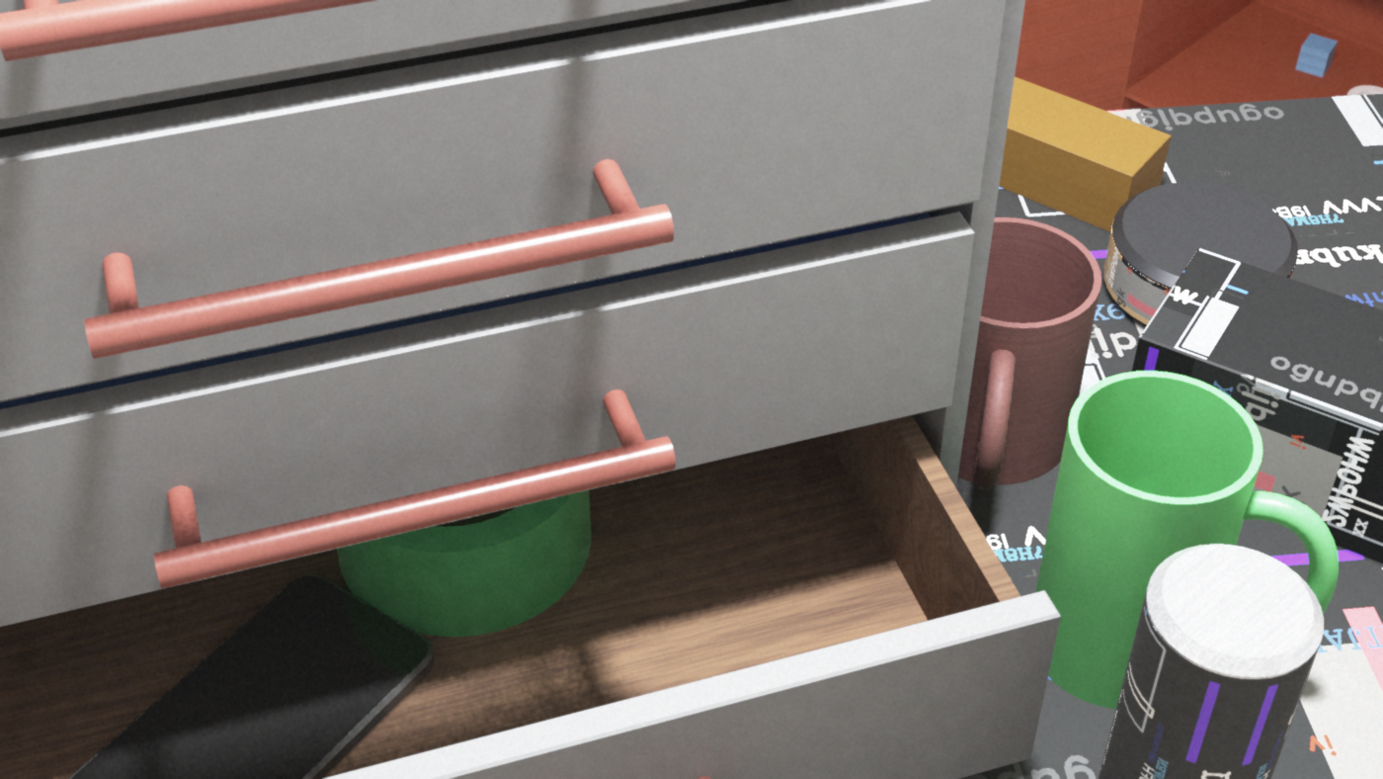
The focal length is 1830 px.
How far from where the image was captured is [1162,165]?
35.97 inches

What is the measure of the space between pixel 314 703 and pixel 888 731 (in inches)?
8.28

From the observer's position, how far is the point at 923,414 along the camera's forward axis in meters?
0.71

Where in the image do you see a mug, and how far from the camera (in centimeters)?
[1027, 354], 72.9 centimeters

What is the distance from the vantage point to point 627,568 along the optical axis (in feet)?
2.39

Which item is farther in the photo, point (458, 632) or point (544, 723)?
point (458, 632)

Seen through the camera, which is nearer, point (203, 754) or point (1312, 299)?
point (203, 754)

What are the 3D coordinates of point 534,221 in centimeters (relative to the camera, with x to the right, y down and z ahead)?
(-4.7, -5.0, 54.9)

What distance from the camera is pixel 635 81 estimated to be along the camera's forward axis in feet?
1.73

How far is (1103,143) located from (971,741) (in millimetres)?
369

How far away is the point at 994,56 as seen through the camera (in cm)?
56.4

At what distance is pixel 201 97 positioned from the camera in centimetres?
64.3

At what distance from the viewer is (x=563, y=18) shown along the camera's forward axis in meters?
0.51

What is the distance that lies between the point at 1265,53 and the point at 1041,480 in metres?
1.31

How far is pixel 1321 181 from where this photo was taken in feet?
3.08

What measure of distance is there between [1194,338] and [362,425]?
1.149 ft

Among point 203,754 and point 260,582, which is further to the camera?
point 260,582

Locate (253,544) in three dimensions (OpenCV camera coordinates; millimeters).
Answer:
(-133, 47, 554)
